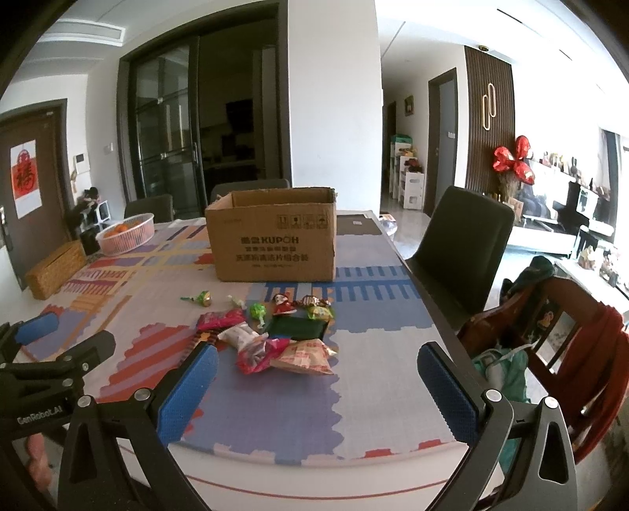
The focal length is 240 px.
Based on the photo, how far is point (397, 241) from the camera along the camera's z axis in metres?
2.482

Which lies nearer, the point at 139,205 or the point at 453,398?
the point at 453,398

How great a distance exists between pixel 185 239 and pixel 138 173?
1.660 m

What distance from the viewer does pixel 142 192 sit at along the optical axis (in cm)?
167.8

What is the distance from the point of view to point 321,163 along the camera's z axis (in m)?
1.482

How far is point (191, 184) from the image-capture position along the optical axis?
5.524 ft

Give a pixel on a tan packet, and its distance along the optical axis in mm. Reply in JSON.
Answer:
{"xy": [307, 355], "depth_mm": 251}

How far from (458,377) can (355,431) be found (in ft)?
0.593

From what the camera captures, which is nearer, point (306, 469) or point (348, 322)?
point (306, 469)

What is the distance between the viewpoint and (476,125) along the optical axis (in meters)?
1.778

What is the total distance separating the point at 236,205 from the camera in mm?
521

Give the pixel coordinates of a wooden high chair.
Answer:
[550,333]

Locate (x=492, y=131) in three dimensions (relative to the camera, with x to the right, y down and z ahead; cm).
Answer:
(186.2, -148.5, 176.1)

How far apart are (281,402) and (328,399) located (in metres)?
0.052

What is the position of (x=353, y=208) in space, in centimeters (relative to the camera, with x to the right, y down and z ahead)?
(24.4, -43.1, 162.5)

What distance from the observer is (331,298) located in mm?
410

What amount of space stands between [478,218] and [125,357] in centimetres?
96.0

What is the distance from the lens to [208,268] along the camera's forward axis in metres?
0.512

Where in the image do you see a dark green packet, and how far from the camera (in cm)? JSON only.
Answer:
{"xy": [298, 328], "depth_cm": 33.1}

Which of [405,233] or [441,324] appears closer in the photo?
[441,324]
